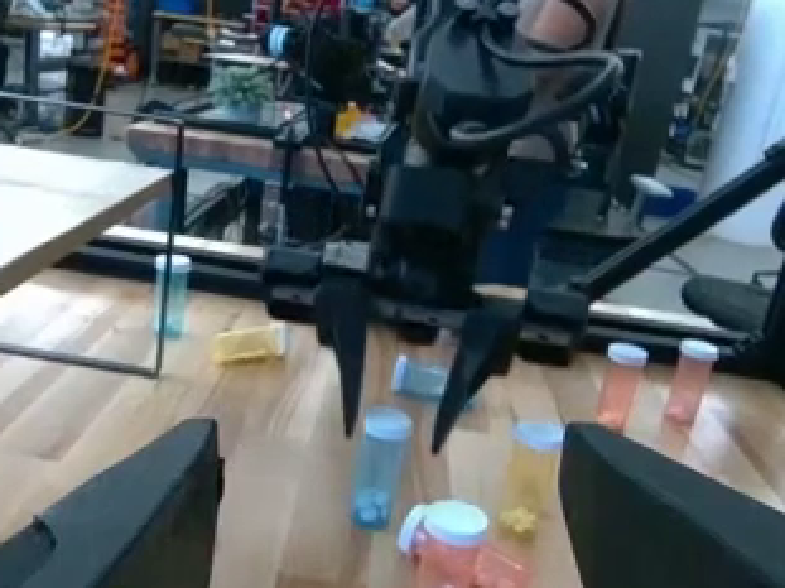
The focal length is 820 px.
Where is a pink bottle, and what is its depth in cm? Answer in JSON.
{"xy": [697, 354], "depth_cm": 62.3}
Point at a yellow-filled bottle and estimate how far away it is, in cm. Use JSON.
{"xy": [536, 452], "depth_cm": 43.2}
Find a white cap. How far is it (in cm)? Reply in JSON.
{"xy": [624, 354], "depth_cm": 58.6}
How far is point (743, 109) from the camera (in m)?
3.916
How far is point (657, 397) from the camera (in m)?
0.667
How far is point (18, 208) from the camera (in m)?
0.388
